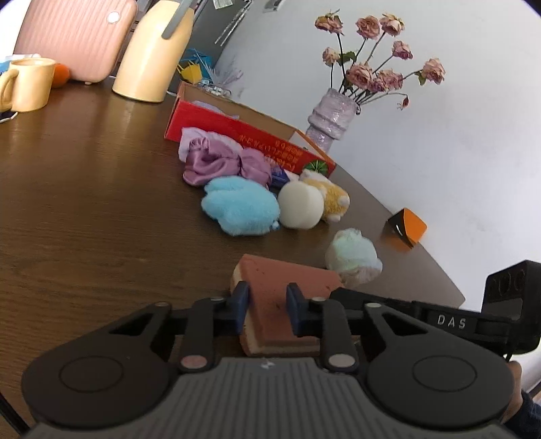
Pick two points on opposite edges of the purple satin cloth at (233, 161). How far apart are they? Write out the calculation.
Real size: about 10.9 cm
Opposite edges: (185, 161), (267, 162)
Size in pixels = sqrt((267 - 185)^2 + (162 - 161)^2) = 82 px
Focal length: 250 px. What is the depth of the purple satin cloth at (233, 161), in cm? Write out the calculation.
Depth = focal length * real size / size in pixels = 250 * 10.9 / 82 = 33.2 cm
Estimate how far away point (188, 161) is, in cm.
30.2
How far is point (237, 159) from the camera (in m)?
0.316
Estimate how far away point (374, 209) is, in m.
0.686
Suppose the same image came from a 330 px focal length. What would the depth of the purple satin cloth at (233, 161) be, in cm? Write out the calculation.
Depth = focal length * real size / size in pixels = 330 * 10.9 / 82 = 43.9 cm
